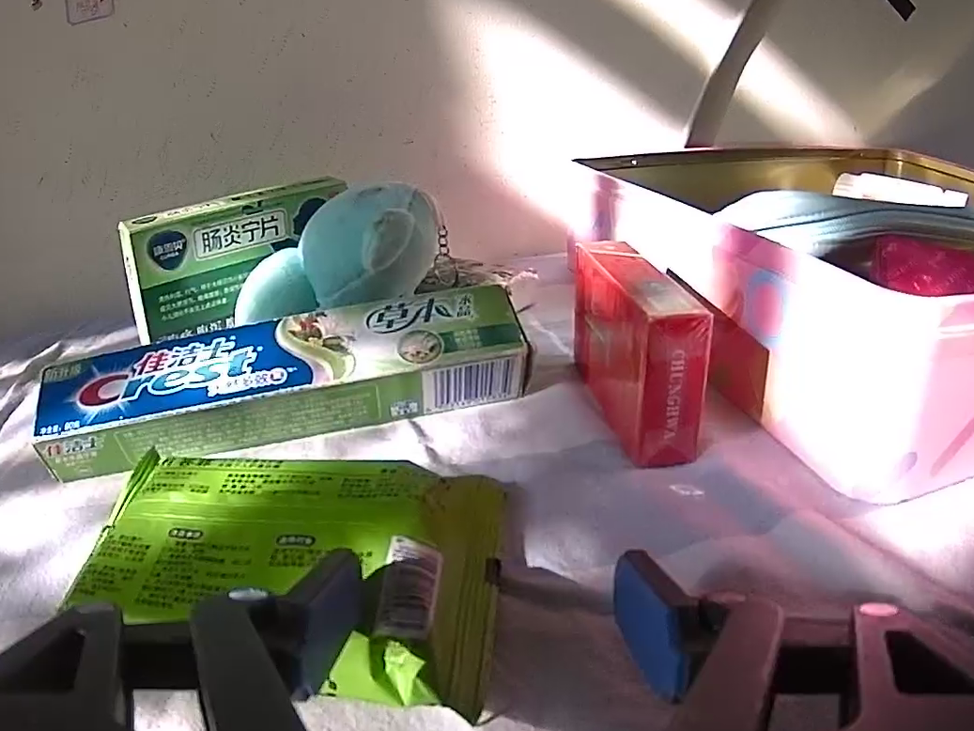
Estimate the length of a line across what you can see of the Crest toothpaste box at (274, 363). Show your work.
Actual size ≈ 4.7 cm
Edge pixels: (267, 321), (289, 439)
Size in the image = sqrt((289 - 267)^2 + (439 - 321)^2) = 120 px
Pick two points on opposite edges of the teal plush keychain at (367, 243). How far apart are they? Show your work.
Actual size ≈ 8.3 cm
Edge pixels: (260, 262), (440, 231)
Size in the image = sqrt((440 - 260)^2 + (262 - 231)^2) = 183 px
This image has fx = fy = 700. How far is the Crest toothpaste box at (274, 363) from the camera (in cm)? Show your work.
Distance = focal length * actual size / size in the image = 700 * 4.7 / 120 = 27.4 cm
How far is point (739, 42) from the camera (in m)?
0.421
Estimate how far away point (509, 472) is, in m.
0.238
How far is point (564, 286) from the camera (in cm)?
41.0
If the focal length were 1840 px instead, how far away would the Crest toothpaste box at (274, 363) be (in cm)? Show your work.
Distance = focal length * actual size / size in the image = 1840 * 4.7 / 120 = 72.1 cm
